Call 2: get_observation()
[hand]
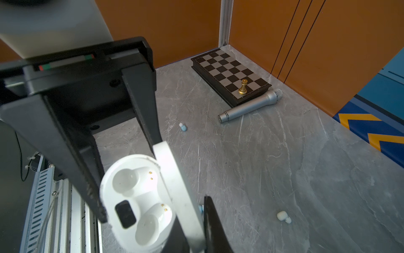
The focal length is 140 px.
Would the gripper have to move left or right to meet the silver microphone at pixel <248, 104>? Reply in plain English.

To center on the silver microphone at pixel <248, 104>, the arm must translate right.

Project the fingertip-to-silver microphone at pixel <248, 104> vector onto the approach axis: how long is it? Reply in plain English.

Counting only the direction the gripper points, the silver microphone at pixel <248, 104> is ahead of the jaw tips by 37.0 cm.

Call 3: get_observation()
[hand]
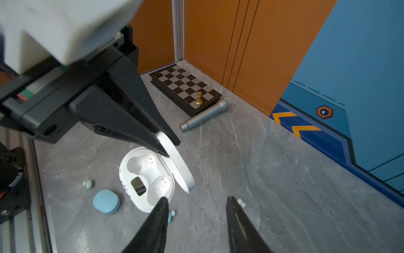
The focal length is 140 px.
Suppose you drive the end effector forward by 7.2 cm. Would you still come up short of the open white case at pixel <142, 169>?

nope

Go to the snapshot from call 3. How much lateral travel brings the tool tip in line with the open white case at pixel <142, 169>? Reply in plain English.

The left-right offset of the open white case at pixel <142, 169> with respect to the end effector is 5.1 cm left.

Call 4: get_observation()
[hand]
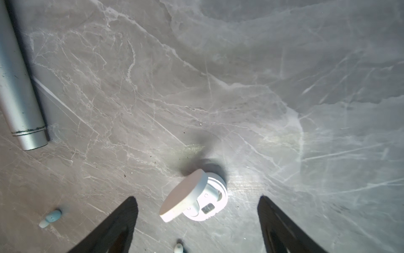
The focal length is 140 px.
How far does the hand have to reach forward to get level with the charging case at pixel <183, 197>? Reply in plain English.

The approach-axis offset between the TCP and the charging case at pixel <183, 197> is 1.9 cm.

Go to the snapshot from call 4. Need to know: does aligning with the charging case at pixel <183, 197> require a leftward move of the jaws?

yep

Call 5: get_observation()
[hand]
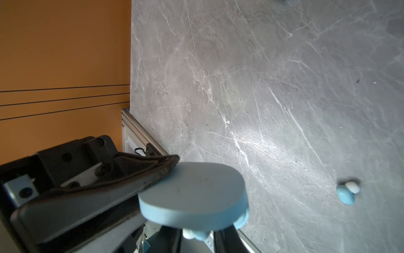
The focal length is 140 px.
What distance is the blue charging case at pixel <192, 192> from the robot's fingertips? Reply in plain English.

Measured at the fingertips, my distance to the blue charging case at pixel <192, 192> is 3.4 cm.

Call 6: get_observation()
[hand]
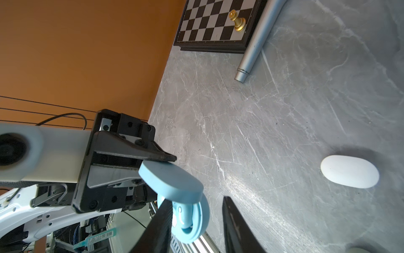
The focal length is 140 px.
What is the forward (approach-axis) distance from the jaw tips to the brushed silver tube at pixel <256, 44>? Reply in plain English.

Counting only the direction the gripper points, the brushed silver tube at pixel <256, 44> is ahead of the jaw tips by 30.5 cm.

